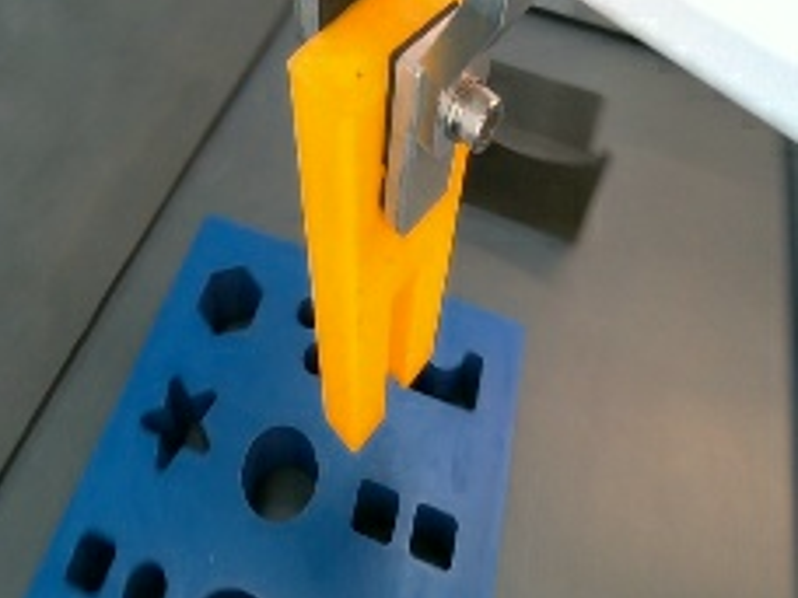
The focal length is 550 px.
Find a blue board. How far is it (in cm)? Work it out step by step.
Location: (176, 526)
Edges: (98, 445), (494, 582)
Size in pixels = sqrt((494 - 98)**2 + (582 - 445)**2) = 419 px
Physical size ~ 22.9 cm
Depth = focal length * physical size / size in pixels = 550 * 22.9 / 419 = 30.1 cm
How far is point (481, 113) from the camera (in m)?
0.114
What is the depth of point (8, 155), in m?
0.382
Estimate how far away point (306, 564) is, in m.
0.288
